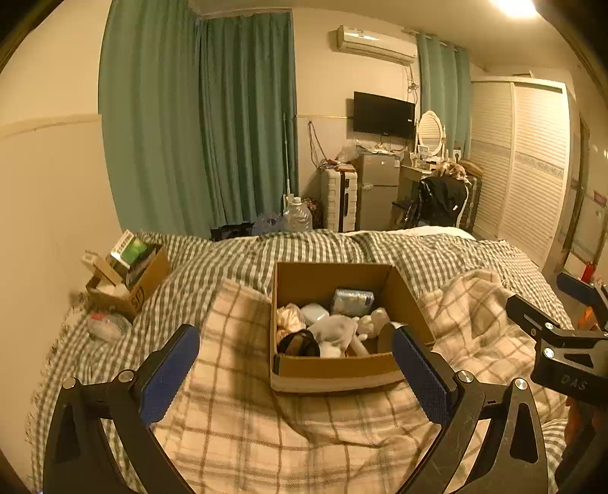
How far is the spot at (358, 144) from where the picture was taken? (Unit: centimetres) 208.1 cm
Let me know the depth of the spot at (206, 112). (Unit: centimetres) 179.3 cm
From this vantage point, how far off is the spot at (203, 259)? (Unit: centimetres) 49.2 cm
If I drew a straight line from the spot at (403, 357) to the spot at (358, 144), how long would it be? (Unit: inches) 94.4 in
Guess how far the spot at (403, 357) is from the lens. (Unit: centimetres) 9.3 cm
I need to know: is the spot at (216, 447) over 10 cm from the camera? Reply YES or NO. YES
